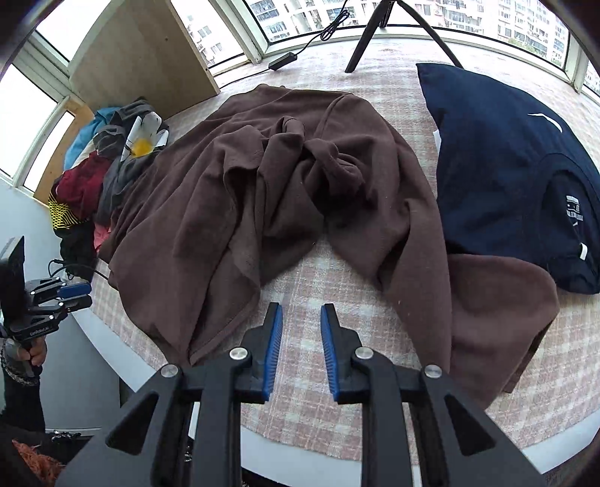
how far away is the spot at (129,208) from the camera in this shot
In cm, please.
It's about 32.8 centimeters away.
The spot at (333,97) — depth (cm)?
Estimated at 25.8 centimeters.
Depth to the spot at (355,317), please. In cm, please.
Maybe 19.1 centimeters.
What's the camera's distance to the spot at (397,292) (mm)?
Looks like 152 millimeters.
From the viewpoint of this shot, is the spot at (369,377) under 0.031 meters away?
no
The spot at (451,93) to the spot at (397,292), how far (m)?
It comes to 0.204 meters.
